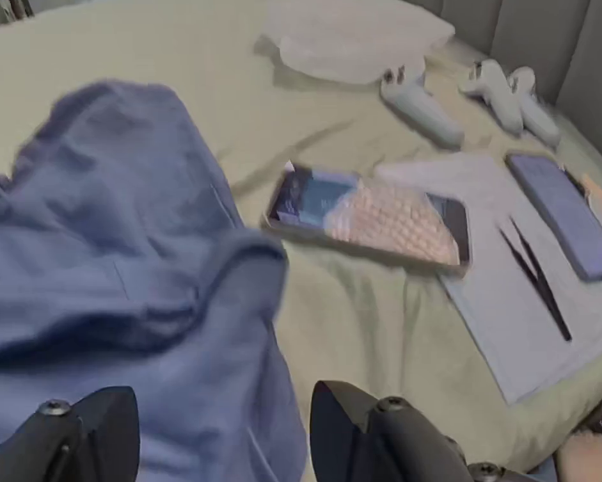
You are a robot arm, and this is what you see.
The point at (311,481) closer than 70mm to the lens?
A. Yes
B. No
B. No
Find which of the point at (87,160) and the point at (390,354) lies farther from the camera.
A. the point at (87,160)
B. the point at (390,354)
A. the point at (87,160)
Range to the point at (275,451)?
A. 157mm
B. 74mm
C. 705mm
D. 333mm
A. 157mm
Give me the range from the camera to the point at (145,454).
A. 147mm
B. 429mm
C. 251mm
A. 147mm
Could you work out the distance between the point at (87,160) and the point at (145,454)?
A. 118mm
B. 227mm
B. 227mm
